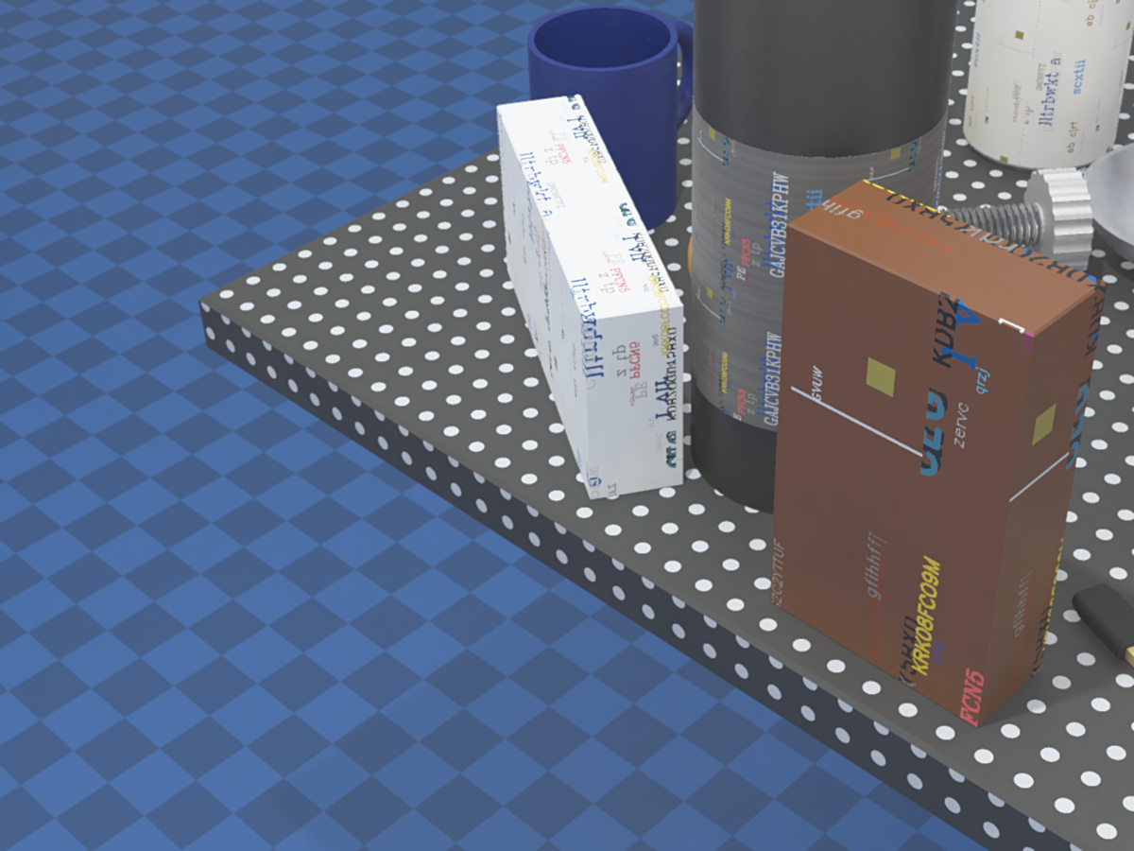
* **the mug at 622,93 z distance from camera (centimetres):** 81.3
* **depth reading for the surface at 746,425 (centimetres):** 67.8
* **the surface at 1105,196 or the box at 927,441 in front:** box at 927,441
